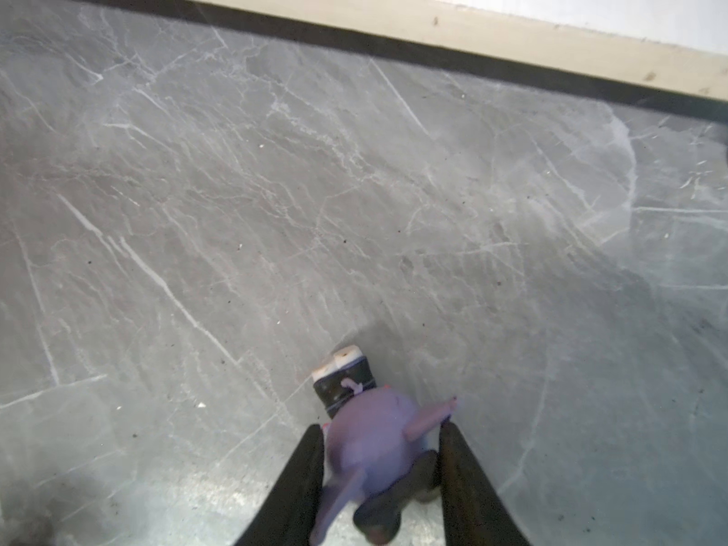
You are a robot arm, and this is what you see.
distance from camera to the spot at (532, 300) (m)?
Close to 0.147 metres.
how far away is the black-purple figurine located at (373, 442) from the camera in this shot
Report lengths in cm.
Estimated at 9.4 centimetres.
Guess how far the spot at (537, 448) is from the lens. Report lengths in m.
Looks like 0.135 metres.
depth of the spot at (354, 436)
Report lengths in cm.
Maybe 9.7 centimetres.
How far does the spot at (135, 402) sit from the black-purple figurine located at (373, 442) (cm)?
Roughly 11.7 centimetres in a straight line.
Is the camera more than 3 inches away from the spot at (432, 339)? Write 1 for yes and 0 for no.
1
